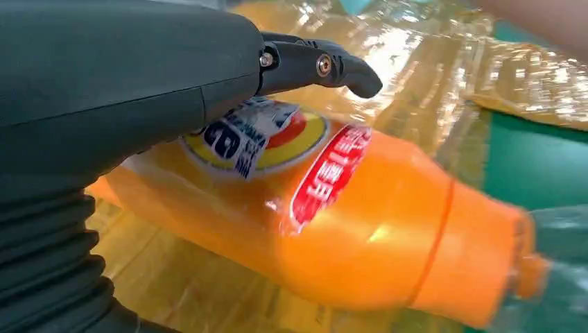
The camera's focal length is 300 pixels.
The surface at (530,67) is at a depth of 23.1 cm.
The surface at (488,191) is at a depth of 16.4 cm.
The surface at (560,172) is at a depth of 17.2 cm.
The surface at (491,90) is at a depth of 21.5 cm.
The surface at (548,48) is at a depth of 24.4 cm.
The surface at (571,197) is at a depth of 16.2 cm.
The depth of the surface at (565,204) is 15.9 cm.
